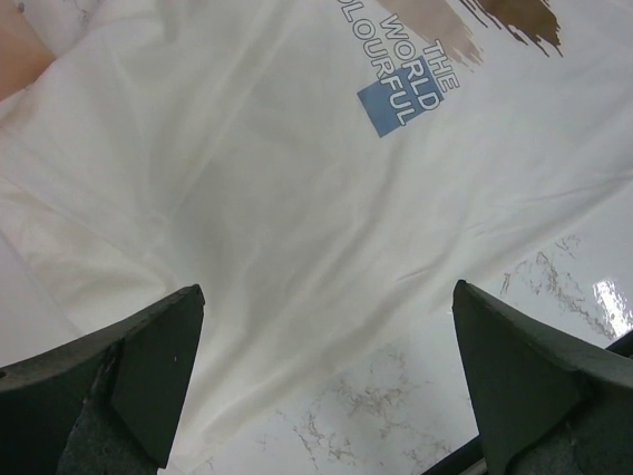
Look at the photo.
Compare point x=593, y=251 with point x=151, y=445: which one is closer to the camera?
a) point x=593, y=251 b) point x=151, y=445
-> b
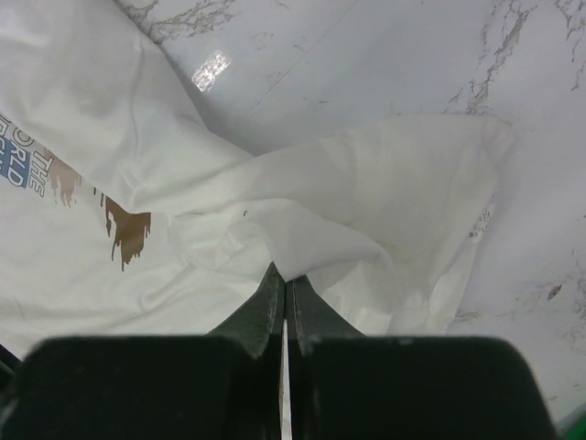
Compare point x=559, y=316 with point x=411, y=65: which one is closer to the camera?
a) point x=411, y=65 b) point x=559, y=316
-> a
